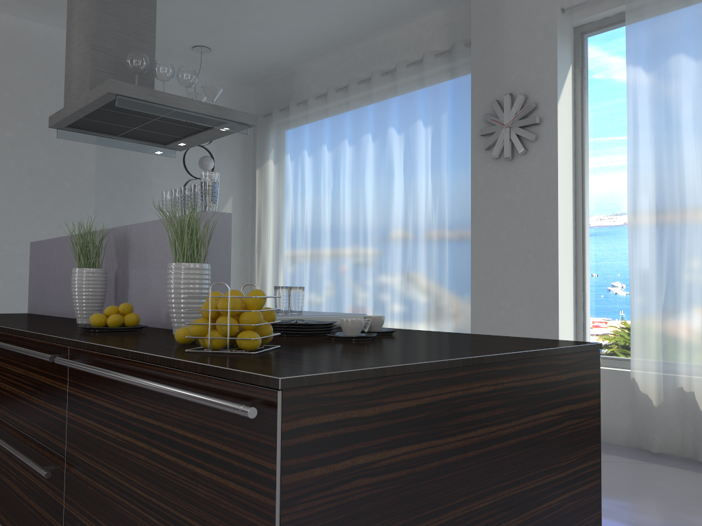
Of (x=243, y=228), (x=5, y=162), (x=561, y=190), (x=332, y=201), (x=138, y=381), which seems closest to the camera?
(x=138, y=381)

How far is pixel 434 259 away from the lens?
17.0 ft

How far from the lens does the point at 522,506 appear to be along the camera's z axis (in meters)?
1.61

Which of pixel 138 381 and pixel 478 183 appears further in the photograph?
pixel 478 183

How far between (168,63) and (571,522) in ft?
9.97

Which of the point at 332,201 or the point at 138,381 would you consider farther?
the point at 332,201

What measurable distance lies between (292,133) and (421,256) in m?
2.31

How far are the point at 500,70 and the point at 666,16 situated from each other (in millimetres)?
1187

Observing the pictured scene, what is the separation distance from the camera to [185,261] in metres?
2.05

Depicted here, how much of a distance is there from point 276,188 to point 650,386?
4409 millimetres

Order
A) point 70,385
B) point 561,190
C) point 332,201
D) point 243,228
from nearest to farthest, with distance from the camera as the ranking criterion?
point 70,385, point 561,190, point 332,201, point 243,228

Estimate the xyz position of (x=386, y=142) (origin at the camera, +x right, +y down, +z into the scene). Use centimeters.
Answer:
(34, -114, 571)

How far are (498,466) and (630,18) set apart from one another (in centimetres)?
367

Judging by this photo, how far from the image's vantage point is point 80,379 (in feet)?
5.90

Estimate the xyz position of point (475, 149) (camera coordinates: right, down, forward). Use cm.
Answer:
(99, -91, 486)

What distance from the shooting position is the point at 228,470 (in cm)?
119

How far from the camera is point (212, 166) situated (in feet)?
20.6

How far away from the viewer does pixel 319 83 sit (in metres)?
6.57

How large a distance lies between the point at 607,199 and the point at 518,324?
43.3 inches

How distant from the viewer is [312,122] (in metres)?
6.46

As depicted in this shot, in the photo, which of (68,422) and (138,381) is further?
(68,422)

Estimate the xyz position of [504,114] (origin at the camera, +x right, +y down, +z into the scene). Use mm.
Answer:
(1160, -1124, 4604)

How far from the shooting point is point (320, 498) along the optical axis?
1.14 m
